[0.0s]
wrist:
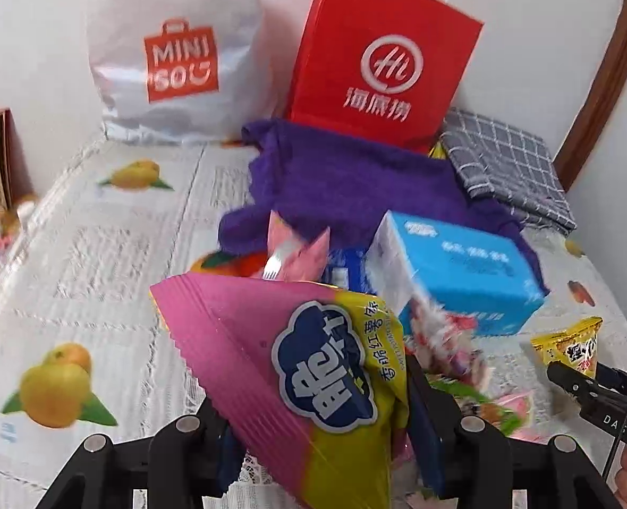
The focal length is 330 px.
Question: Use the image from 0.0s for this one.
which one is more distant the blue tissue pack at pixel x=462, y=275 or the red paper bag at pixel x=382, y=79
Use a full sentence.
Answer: Comparing how far the blue tissue pack at pixel x=462, y=275 and the red paper bag at pixel x=382, y=79 are from the camera, the farther is the red paper bag.

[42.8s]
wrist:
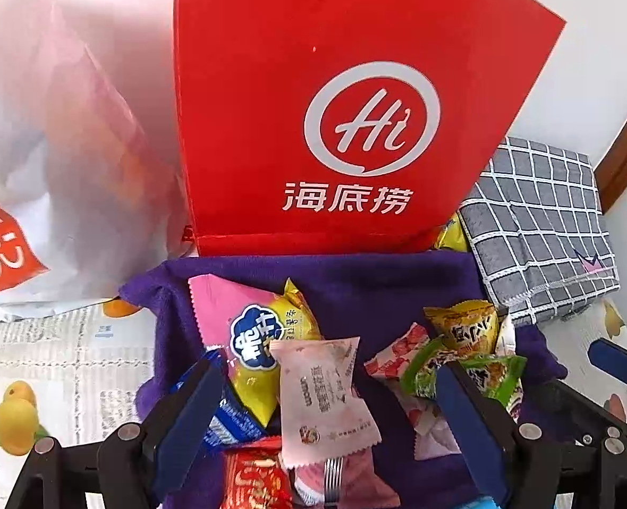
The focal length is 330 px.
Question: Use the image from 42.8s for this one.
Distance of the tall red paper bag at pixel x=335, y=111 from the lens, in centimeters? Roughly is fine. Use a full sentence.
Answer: The distance between the lens and the tall red paper bag at pixel x=335, y=111 is 17 centimeters.

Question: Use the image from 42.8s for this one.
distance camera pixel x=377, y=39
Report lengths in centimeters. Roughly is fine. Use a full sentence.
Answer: The z-distance from the camera to pixel x=377, y=39 is 14 centimeters.

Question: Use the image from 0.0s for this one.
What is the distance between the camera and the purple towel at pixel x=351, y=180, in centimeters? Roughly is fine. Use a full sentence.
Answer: The purple towel at pixel x=351, y=180 is at a depth of 40 centimeters.

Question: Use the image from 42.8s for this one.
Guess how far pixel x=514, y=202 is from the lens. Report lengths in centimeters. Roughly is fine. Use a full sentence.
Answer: The camera sees pixel x=514, y=202 at a depth of 32 centimeters.

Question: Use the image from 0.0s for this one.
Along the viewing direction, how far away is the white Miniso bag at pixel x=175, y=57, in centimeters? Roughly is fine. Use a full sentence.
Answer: Along the camera's viewing axis, the white Miniso bag at pixel x=175, y=57 is 31 centimeters out.

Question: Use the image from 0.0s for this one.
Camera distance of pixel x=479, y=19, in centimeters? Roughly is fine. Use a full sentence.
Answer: Judging by eye, pixel x=479, y=19 is 43 centimeters from the camera.

